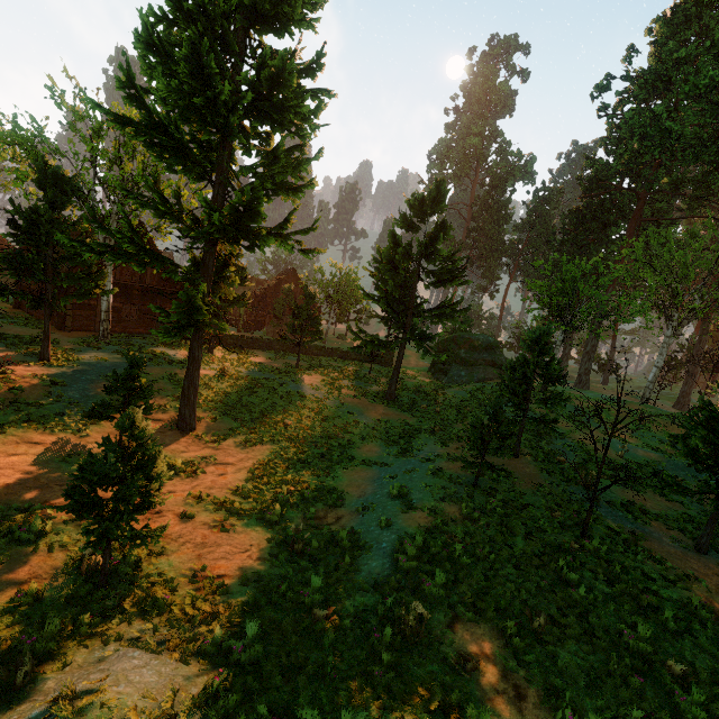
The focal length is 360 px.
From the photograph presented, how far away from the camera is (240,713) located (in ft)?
14.6

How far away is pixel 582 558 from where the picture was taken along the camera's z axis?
9.89 m

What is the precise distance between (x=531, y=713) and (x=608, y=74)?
49.6m

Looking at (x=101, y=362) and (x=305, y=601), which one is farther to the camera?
(x=101, y=362)

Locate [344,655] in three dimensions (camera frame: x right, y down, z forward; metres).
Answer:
(-0.26, 5.05, 6.14)

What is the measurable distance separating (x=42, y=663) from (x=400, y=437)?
15.6 m

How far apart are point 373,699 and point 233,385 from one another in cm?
1751

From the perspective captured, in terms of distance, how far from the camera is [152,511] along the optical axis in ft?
33.1

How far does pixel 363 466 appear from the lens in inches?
629

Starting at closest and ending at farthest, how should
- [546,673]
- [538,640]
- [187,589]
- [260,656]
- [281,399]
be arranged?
[260,656] → [546,673] → [538,640] → [187,589] → [281,399]

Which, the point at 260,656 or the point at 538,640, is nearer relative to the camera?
the point at 260,656

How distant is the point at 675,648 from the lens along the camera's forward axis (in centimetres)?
732

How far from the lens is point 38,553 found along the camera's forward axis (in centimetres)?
764

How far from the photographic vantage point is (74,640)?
5891 millimetres

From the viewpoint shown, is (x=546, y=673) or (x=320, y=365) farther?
(x=320, y=365)

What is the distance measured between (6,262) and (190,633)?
53.0 feet

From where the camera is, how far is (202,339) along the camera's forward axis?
1500cm

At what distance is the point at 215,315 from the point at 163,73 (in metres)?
13.3

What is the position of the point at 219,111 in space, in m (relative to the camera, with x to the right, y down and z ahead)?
(-4.40, -7.79, 11.30)

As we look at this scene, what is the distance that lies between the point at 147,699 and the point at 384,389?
22791 millimetres

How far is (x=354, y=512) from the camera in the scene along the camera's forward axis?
12062mm

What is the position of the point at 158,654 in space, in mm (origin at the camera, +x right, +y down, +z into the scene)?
(-3181, 4678, 5703)

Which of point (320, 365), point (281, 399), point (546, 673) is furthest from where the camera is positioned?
point (320, 365)
